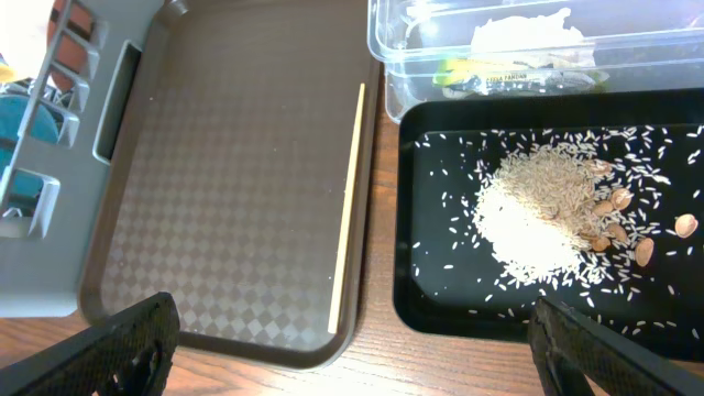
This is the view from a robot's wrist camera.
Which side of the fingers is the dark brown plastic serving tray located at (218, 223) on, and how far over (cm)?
left by 13.5
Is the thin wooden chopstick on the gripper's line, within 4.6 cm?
no
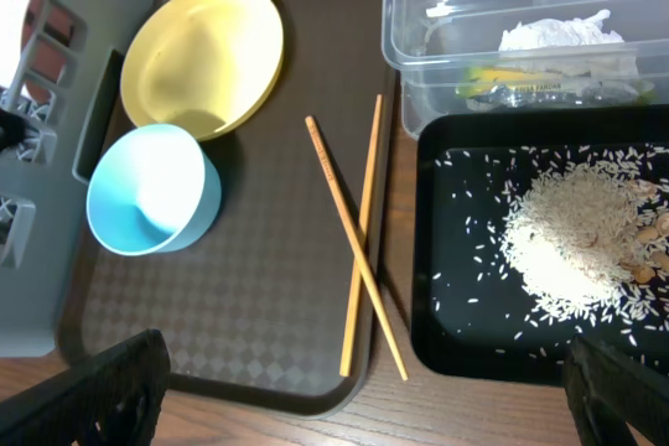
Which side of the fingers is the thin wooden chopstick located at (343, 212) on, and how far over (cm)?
left by 1.6
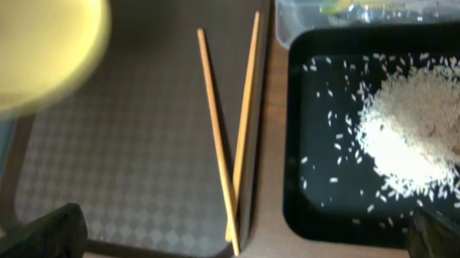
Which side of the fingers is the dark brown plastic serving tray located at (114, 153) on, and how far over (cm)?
left by 14.4
